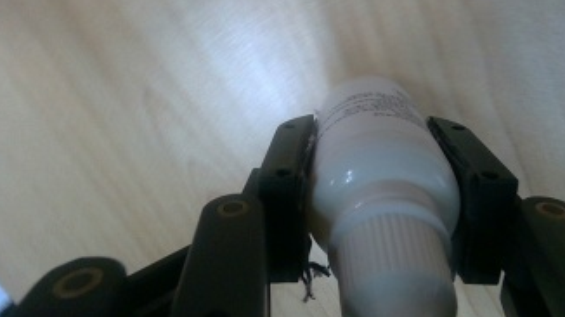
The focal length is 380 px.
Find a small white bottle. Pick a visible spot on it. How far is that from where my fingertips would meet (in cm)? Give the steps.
Where the fingertips would meet: pixel (362, 153), depth ≈ 11.2 cm
Small white bottle: pixel (385, 200), depth ≈ 6.8 cm
Ahead = object depth − fingertip depth = 6.8 − 11.2 = -4.4 cm
Right of the fingertips ≈ 0.1 cm
Down from the fingertips ≈ 0.6 cm
Distance = √(ahead² + right² + down²) = √((-4.4)² + 0.1² + 0.6²) = 4.4 cm
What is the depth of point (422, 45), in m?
0.125
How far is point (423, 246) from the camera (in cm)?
6.2
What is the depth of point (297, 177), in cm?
7.7
